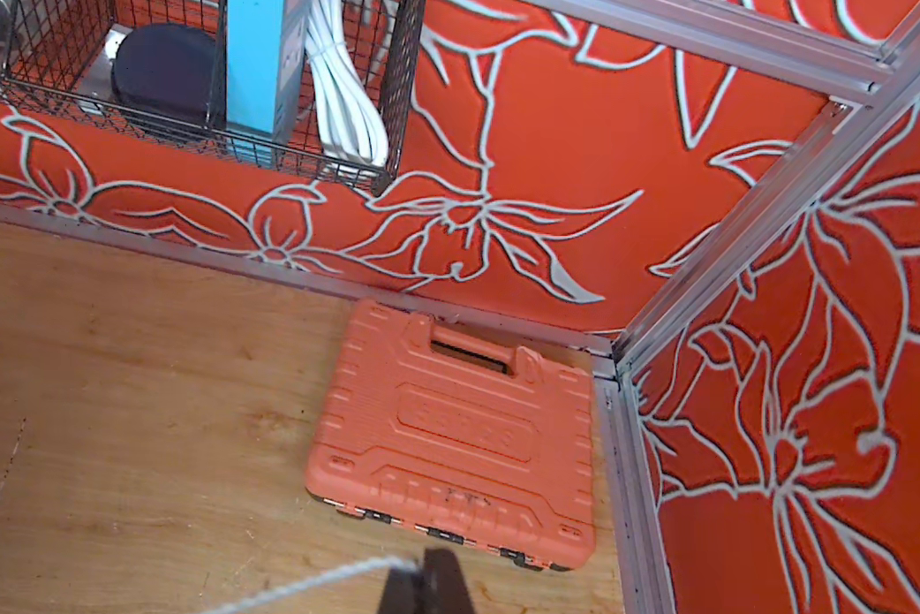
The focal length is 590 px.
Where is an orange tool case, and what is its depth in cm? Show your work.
Position in the image: (456, 432)
Edges: (327, 397), (593, 475)
Size in the image = sqrt((593 - 327)^2 + (475 - 397)^2) = 277 px
Actual size ≈ 26.7 cm
Depth = focal length * actual size / size in the image = 590 * 26.7 / 277 = 56.9 cm
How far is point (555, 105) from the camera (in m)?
0.57
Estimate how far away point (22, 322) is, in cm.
58.0
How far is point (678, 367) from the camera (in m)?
0.68
